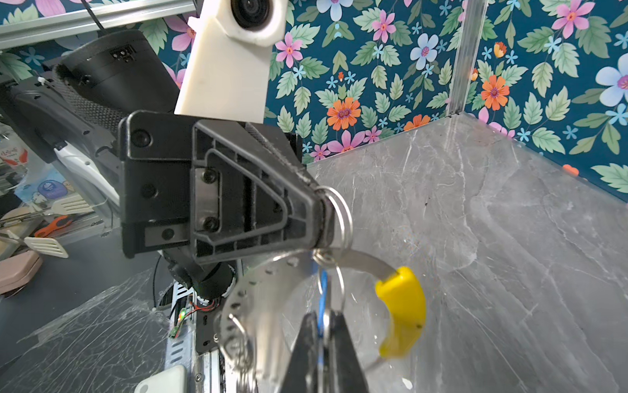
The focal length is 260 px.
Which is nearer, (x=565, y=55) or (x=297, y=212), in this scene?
(x=297, y=212)

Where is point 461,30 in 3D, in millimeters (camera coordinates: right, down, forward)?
(411, -437, 688)

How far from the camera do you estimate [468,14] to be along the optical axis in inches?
25.83

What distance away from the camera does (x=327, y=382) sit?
77 millimetres

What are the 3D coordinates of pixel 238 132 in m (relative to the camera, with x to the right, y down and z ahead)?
(-0.034, -0.028, 0.119)

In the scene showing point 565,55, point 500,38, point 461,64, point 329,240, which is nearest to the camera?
point 329,240

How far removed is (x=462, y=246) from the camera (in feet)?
1.542

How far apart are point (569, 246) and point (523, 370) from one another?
0.769 ft

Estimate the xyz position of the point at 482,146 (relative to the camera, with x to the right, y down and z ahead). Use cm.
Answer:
(43.4, -12.1, 65.3)

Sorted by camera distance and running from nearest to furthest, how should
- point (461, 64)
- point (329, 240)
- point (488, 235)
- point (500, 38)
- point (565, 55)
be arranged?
point (329, 240) → point (488, 235) → point (565, 55) → point (500, 38) → point (461, 64)

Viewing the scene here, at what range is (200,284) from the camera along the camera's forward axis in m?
0.425

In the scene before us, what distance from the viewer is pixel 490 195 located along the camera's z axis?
54.0 centimetres

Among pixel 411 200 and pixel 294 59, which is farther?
pixel 294 59

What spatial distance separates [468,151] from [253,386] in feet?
2.129

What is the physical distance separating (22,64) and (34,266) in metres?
0.372

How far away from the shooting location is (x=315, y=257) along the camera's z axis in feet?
0.293

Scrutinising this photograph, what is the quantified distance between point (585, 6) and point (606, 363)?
569 millimetres

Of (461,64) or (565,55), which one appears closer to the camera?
(565,55)

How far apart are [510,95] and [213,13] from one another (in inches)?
31.13

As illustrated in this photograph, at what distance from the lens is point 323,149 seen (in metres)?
0.780

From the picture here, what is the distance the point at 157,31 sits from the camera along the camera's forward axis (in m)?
0.494

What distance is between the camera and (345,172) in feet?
2.171

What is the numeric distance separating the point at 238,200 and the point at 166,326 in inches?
16.97
